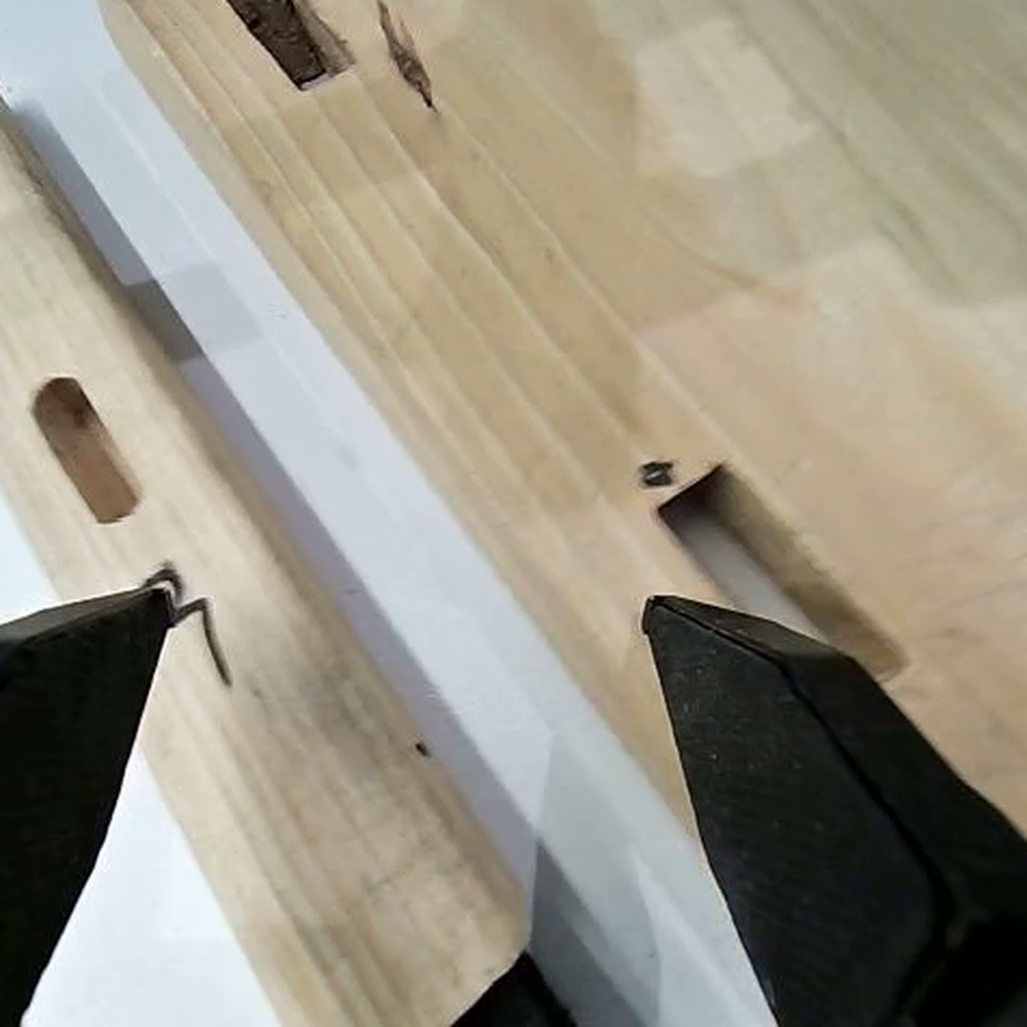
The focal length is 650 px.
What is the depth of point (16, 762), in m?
0.066
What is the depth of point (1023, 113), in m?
0.131
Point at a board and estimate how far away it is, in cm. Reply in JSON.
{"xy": [372, 907], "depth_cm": 10.3}
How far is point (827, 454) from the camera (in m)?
0.116
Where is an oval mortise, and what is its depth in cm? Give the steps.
Position in the image: (74, 432)
Edges: (45, 383), (124, 517)
Apparent size = sqrt((124 - 45)**2 + (517 - 383)**2) = 156 px
Real size ~ 3.2 cm
Depth = focal length * real size / apparent size = 650 * 3.2 / 156 = 13.3 cm
